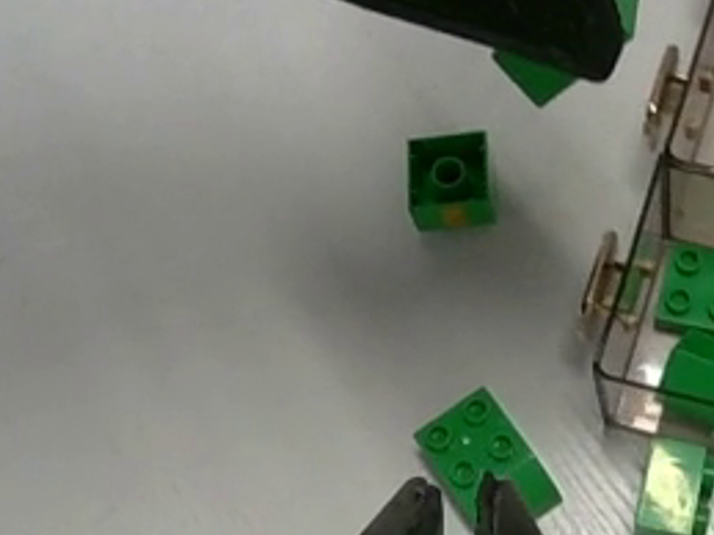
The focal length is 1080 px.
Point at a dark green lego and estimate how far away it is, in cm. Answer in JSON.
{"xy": [445, 164], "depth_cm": 41.9}
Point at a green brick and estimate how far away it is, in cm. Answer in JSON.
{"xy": [679, 481], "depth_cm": 35.8}
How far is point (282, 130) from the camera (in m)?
0.460
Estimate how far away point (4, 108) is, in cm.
48.4
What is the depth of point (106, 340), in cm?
43.8
